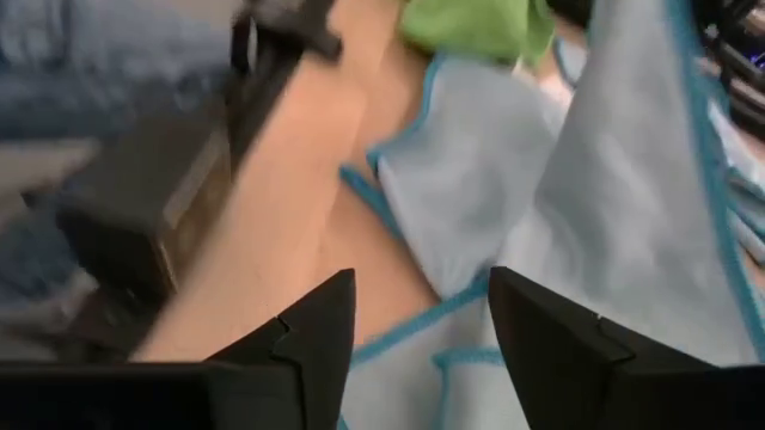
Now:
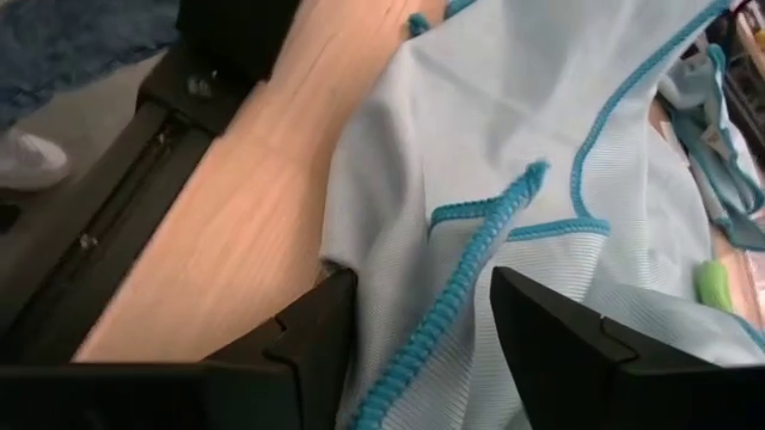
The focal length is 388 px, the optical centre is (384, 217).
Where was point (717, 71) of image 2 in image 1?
[709, 101]
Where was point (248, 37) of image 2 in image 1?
[135, 275]
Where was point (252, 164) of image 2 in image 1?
hidden
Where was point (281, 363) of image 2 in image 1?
on the gripper
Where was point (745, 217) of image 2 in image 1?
out of view
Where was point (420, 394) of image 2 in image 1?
out of view
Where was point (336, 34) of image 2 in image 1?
[258, 209]
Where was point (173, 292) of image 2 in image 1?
out of view
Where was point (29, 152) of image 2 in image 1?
hidden
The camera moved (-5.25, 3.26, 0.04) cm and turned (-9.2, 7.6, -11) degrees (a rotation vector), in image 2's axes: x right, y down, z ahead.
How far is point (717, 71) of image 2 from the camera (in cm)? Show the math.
Same point in image 1: (709, 101)
Lens distortion: small
With the camera's turn undone = (709, 101) rotated by (9.2, -7.6, 11) degrees = (663, 103)
Disparity in x = 663 − 717 = -54 px
Pixels from centre = 663 − 384 = 279 px
Depth = (focal length × move right − pixels from centre × move ahead) / disparity = (388 × (-5.25) − 279 × 0.04) / (-54) = (-2037 − 11.16) / (-54) = -2048.16 / (-54) = 37.9 cm
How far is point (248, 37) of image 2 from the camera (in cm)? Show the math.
Same point in image 1: (135, 275)
Lens distortion: small
With the camera's turn undone = (135, 275) rotated by (9.2, -7.6, 11) degrees = (54, 157)
Disparity in x = 54 − 248 = -194 px
Pixels from centre = 54 − 384 = -330 px
Depth = (focal length × move right − pixels from centre × move ahead) / disparity = (388 × (-5.25) − (-330) × 0.04) / (-194) = (-2037 − (-13.2)) / (-194) = -2023.8 / (-194) = 10.4 cm
